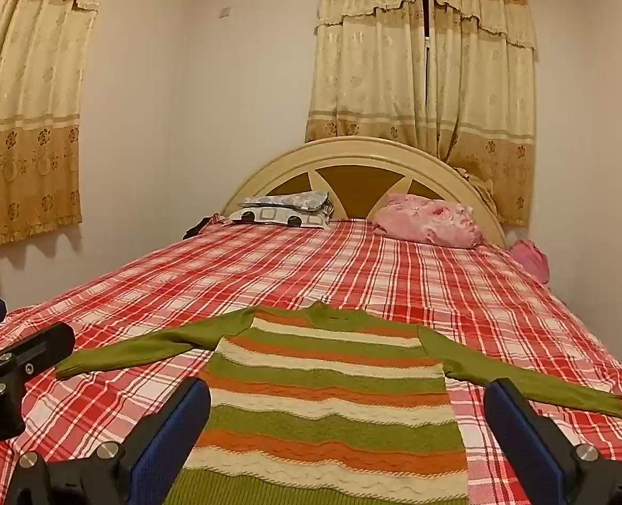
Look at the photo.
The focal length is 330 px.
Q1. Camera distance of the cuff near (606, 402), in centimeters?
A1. Roughly 36 cm.

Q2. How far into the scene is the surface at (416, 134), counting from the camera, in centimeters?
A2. Estimated at 190 cm.

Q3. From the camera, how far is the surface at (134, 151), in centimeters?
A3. 196 cm or so.

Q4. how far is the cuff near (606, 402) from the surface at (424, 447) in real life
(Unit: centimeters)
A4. Estimated: 37 cm.

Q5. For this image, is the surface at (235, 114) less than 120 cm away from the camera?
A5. nope

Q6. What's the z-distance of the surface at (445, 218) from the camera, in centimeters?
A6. Roughly 159 cm from the viewpoint.

